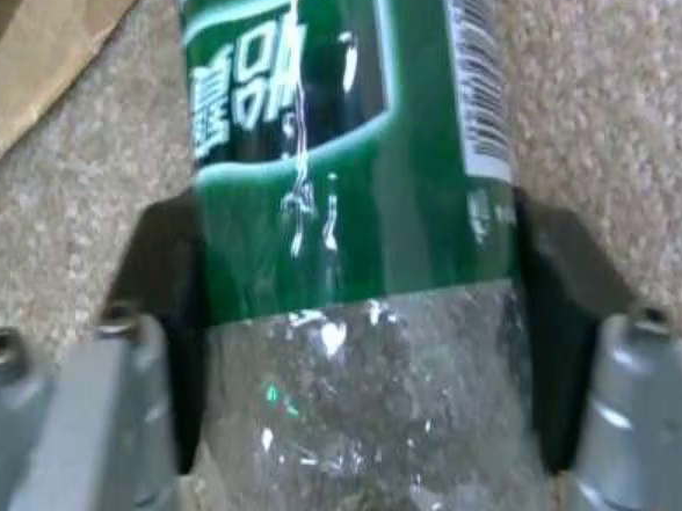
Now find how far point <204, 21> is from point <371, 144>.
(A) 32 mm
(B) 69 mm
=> (A) 32 mm
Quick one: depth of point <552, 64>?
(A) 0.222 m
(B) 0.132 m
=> (B) 0.132 m
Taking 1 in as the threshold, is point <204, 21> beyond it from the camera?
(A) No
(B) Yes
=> (B) Yes
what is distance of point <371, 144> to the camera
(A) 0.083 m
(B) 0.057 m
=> (A) 0.083 m
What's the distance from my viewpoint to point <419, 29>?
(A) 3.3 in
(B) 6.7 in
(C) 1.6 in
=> (A) 3.3 in
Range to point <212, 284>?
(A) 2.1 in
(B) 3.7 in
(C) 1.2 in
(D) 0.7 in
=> (B) 3.7 in
